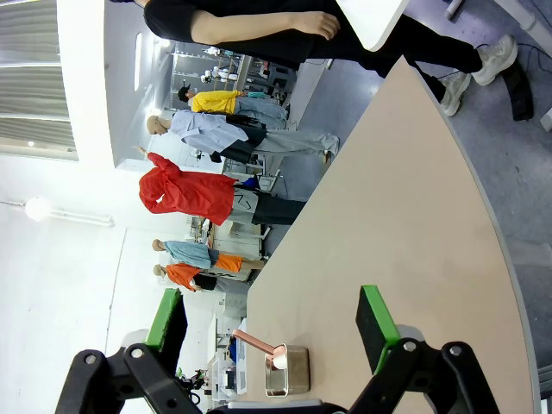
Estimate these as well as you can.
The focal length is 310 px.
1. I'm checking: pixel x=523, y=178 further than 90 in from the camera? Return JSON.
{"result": false}
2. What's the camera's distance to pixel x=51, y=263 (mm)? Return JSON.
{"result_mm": 4433}
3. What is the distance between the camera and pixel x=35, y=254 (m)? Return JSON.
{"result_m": 4.354}
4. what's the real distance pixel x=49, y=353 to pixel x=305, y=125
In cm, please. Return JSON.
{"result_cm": 520.3}
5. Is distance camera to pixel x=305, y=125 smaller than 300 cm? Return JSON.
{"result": false}
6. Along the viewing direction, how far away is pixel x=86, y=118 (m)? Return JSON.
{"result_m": 3.672}
